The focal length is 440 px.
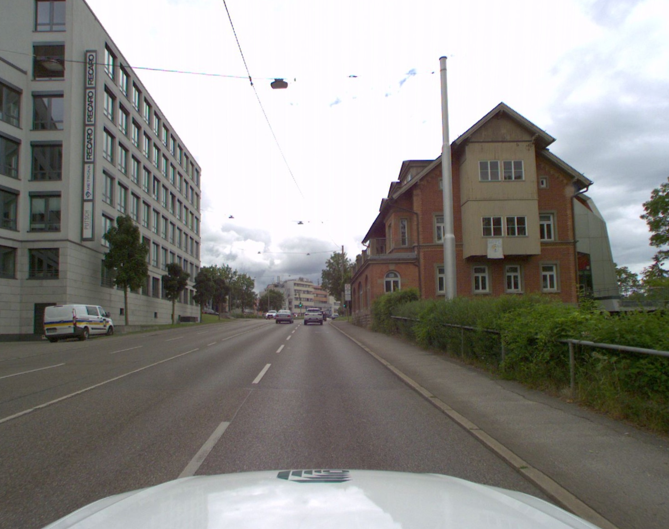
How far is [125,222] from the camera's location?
1278 inches

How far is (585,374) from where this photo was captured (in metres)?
6.72

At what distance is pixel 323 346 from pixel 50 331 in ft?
50.2

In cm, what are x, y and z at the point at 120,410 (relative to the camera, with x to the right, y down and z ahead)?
(-315, 211, 615)

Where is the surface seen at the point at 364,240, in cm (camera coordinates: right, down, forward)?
(262, -209, 4221)

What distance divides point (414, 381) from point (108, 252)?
2953 centimetres

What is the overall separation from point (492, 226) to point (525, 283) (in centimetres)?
425

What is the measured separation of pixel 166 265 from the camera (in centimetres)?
4245

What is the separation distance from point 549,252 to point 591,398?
25.8 m

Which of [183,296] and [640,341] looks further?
[183,296]

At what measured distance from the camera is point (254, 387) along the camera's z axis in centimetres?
813

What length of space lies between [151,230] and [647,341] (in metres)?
44.2

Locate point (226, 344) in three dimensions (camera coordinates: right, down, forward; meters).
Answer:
(-4.53, 3.29, 17.95)

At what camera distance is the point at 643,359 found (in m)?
5.59

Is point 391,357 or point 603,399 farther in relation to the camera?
point 391,357

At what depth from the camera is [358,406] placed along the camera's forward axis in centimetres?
668

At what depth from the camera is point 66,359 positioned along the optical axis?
13.8m

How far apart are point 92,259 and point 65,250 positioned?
3.35 m

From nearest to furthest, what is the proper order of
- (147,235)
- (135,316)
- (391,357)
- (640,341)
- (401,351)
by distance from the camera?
(640,341) < (391,357) < (401,351) < (135,316) < (147,235)

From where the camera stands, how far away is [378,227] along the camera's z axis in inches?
1484

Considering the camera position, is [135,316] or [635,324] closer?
[635,324]

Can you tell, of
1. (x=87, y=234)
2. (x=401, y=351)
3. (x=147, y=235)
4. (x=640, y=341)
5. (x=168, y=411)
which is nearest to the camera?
(x=640, y=341)

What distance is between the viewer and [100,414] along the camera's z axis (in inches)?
234
